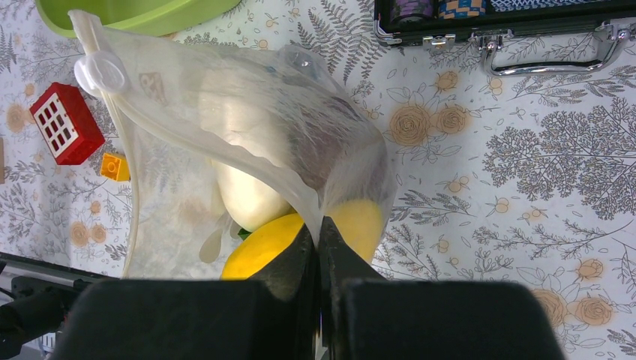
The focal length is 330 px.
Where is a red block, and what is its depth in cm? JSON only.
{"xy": [67, 125], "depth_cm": 43.7}
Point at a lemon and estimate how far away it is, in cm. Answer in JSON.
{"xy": [272, 236], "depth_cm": 21.1}
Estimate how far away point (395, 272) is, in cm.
34.9
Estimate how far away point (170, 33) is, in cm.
40.6
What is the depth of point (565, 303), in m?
0.303
